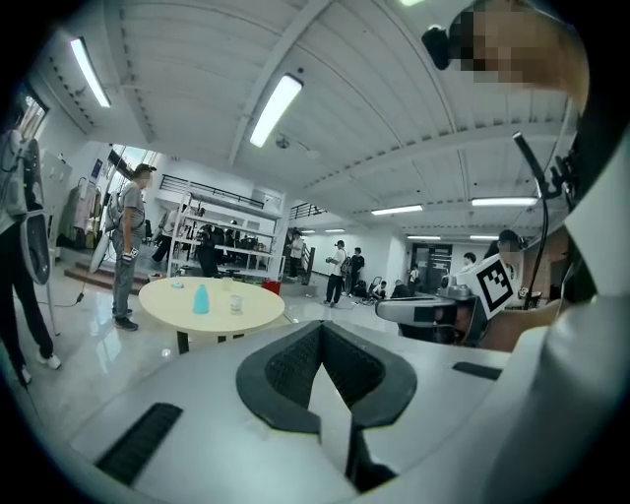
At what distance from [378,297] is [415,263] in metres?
2.680

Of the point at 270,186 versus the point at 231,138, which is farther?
the point at 270,186

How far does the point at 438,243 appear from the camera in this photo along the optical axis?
5.015 metres

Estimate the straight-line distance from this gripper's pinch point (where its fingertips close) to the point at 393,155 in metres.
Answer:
2.503

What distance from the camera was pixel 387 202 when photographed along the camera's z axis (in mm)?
3544

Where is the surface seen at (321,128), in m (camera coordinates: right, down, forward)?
(0.057, -1.682, 1.721)

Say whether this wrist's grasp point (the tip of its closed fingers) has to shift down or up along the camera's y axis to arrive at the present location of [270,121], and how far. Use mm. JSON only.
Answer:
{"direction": "up", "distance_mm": 1487}

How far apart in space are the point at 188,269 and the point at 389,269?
5.930m

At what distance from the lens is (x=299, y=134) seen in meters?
1.885

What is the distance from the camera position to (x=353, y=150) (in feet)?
6.684

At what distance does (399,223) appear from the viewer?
194.93 inches

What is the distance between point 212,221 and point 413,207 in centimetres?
380.6

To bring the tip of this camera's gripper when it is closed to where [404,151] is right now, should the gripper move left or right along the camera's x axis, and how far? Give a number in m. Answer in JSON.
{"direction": "right", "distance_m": 1.210}

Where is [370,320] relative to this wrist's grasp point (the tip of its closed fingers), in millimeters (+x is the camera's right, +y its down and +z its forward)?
(1169, 1510, 2888)

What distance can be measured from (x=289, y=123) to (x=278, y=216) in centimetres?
171.1

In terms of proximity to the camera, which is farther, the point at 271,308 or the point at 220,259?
the point at 220,259

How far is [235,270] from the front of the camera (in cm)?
231.9

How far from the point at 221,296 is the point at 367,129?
7.891 feet

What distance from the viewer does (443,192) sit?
237.4cm

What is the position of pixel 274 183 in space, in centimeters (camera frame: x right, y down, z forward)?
(-101.9, -156.9, 327.2)

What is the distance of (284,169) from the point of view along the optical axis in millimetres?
2988

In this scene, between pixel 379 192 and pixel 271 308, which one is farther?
pixel 379 192

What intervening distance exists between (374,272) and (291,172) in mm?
4169

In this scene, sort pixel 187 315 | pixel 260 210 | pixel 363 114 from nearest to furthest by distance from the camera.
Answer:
pixel 187 315 < pixel 363 114 < pixel 260 210

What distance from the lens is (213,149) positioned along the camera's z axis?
2.284 metres

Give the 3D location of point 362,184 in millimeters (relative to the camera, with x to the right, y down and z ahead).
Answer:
(983, -1414, 2993)

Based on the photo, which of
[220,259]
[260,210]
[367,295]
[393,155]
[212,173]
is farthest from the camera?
[212,173]
